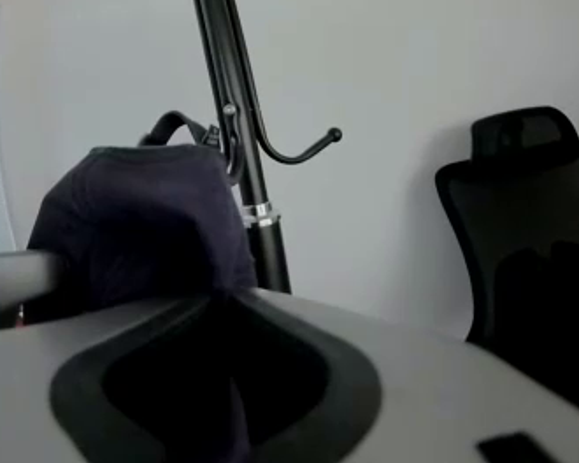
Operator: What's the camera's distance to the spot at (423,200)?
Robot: Maybe 886 mm.
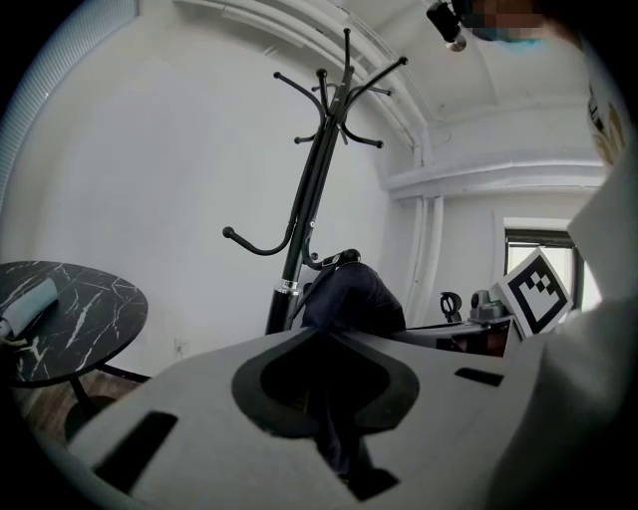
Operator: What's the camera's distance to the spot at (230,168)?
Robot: Maybe 714 mm.
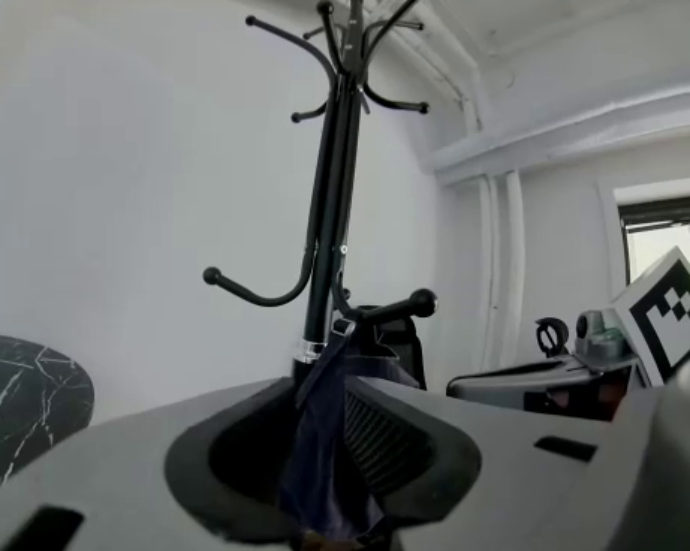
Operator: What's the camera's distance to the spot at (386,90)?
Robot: Maybe 1269 mm.
